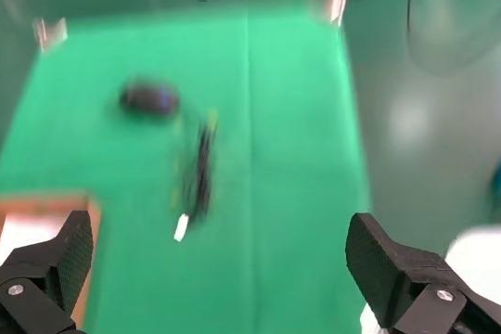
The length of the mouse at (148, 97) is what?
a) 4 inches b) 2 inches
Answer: a)
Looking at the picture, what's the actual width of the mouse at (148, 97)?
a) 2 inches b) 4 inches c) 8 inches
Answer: a)
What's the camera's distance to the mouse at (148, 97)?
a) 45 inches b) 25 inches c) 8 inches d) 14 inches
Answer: b)
